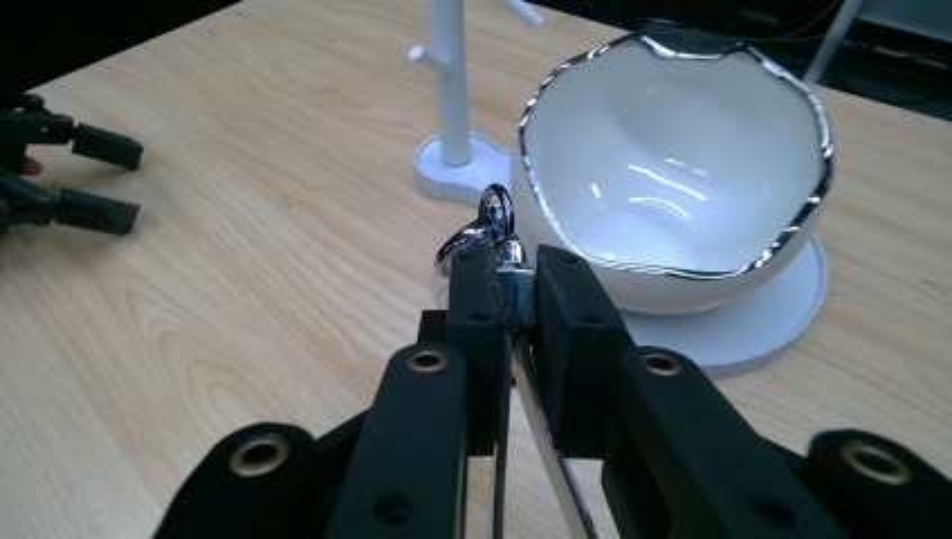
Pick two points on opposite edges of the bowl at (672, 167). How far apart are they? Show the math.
Real size ≈ 12.5 cm
Opposite edges: (512, 163), (828, 191)
Size in the image = √((828 - 512)² + (191 - 163)²) = 317 px
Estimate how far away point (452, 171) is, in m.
0.33
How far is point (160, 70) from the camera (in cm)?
47.0
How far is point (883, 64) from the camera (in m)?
1.49
